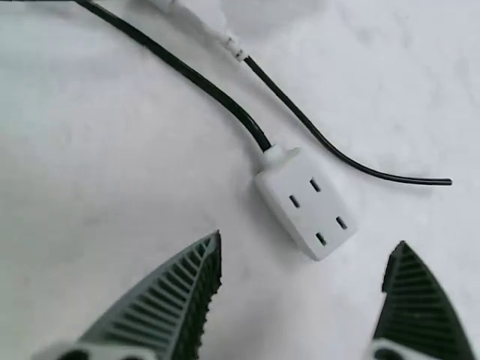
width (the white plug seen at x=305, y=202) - 30 mm
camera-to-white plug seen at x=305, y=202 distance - 163 mm
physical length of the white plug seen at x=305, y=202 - 59 mm
